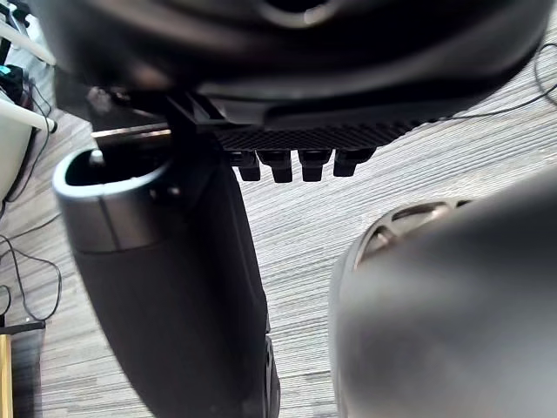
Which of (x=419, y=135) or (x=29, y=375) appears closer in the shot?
(x=419, y=135)

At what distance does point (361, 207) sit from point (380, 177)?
7.8cm

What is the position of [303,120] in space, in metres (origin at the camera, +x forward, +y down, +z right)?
(0.055, -0.020, 0.004)

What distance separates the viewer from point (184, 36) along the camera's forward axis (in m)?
0.039

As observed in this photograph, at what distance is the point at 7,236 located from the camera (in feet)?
3.640

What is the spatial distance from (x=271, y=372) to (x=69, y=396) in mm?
1132

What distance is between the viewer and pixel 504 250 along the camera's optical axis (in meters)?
0.087

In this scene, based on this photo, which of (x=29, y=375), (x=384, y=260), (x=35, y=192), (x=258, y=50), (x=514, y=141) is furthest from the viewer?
(x=35, y=192)

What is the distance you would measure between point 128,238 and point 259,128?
37 millimetres

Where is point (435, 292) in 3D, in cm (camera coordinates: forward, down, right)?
(9.3, 2.8, 5.4)

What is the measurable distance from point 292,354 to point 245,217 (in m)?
0.591

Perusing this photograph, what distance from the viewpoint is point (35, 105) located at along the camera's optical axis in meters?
1.186

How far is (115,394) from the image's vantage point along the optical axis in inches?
29.51

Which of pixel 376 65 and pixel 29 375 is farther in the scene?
pixel 29 375

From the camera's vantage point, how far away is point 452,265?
0.092 m

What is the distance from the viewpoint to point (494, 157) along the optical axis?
492 millimetres

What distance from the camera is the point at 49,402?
0.845 meters

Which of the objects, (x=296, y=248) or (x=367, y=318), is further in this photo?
(x=296, y=248)

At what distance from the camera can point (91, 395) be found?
30.76 inches

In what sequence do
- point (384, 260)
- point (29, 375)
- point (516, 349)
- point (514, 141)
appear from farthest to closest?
point (29, 375) > point (514, 141) > point (384, 260) > point (516, 349)

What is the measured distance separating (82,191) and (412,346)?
0.130 metres

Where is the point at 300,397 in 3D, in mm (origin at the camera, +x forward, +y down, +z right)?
(553, 389, 33)

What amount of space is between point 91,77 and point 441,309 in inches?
5.43
